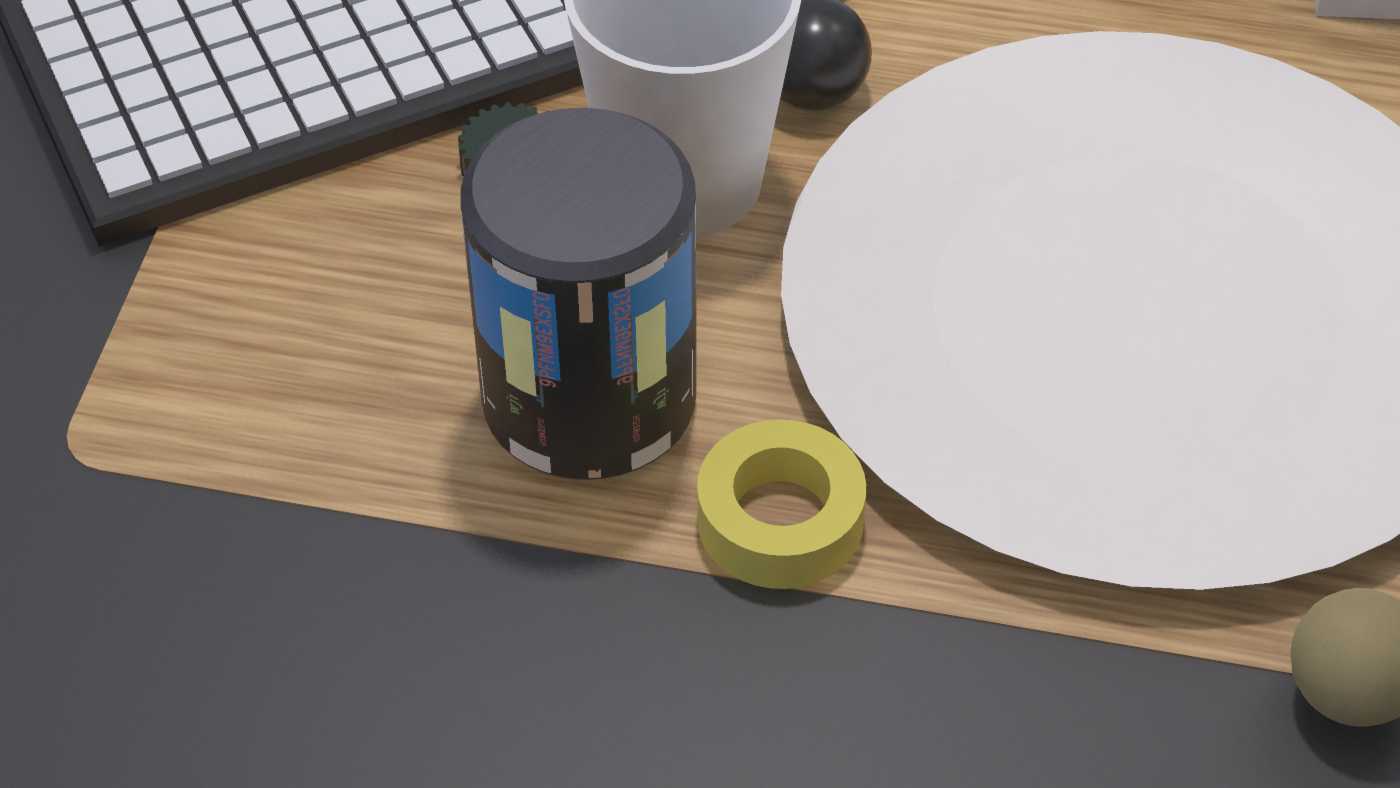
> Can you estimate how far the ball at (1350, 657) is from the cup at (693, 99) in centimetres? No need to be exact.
About 28 centimetres.
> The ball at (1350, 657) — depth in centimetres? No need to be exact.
About 79 centimetres.
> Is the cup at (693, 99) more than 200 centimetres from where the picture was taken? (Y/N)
N.
